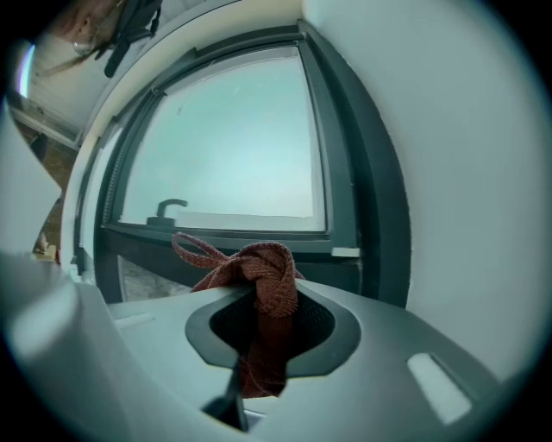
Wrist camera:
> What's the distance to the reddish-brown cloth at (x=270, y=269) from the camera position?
0.084 meters
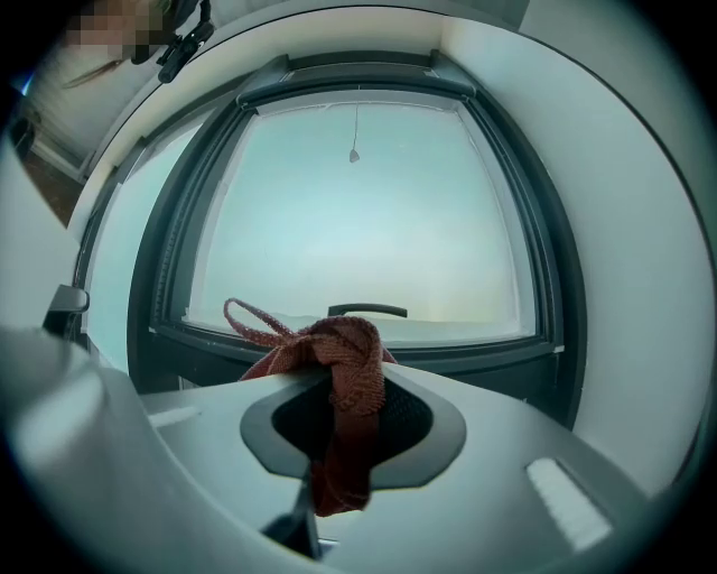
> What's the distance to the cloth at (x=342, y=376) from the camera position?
0.078 meters
